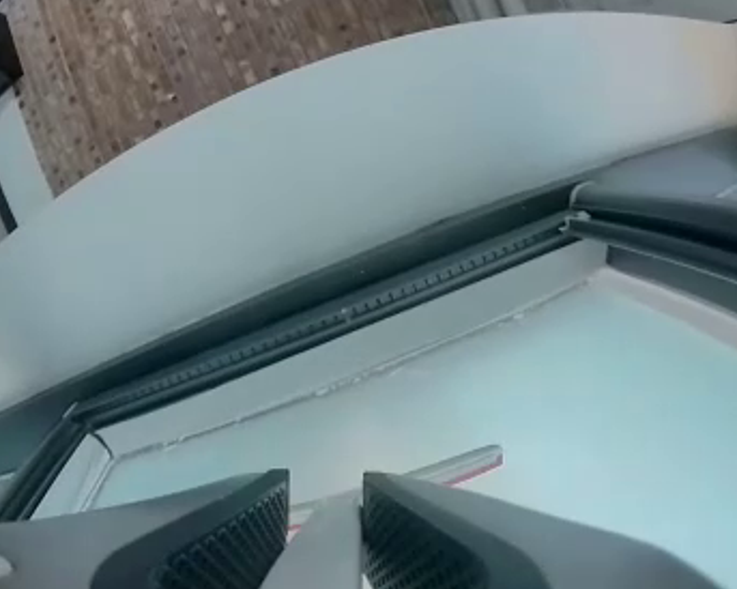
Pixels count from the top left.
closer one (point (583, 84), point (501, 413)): point (501, 413)
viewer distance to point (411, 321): 392 mm
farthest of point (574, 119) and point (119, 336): point (574, 119)
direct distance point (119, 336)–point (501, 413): 480 mm
